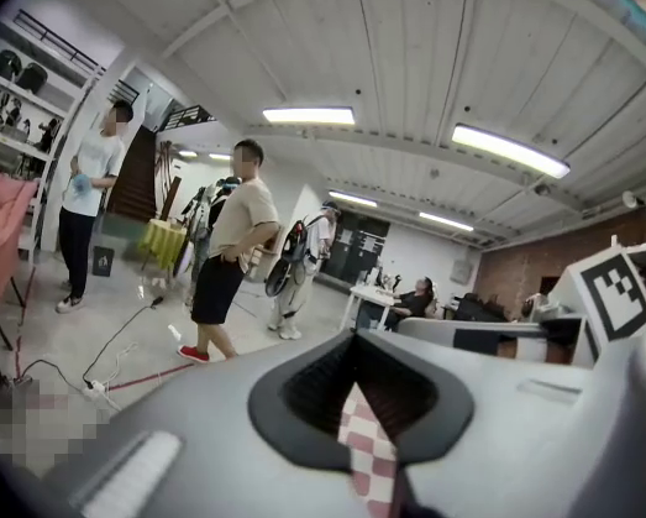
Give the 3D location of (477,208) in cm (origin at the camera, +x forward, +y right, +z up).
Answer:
(283.8, 303.9, 96.8)

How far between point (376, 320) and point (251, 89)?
372.2 centimetres

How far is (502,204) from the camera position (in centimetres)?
219.6

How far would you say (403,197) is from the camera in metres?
3.852

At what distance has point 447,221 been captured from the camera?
3278 millimetres

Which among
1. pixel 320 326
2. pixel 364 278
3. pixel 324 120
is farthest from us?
pixel 364 278

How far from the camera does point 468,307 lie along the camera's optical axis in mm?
2886

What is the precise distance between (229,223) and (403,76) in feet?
6.294

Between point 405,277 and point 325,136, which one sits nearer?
point 325,136

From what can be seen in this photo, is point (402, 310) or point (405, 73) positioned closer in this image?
point (405, 73)

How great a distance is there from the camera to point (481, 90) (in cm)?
86.1

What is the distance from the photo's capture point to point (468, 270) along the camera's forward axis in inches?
162.24

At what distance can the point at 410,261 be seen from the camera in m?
4.674

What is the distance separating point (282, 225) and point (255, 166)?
288.6 cm

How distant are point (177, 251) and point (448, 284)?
5.731m

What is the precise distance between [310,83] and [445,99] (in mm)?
1489

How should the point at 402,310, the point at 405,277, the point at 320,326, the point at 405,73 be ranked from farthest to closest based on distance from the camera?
the point at 405,277, the point at 320,326, the point at 402,310, the point at 405,73

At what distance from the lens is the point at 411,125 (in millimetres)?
1712

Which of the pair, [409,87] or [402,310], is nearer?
[409,87]

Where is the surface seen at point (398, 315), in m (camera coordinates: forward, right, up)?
(2.434, 1.037, -0.819)

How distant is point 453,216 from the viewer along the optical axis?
3.438m

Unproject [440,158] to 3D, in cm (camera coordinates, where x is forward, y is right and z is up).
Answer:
(182.4, 143.7, 124.2)

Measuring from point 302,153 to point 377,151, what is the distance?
1.727 m
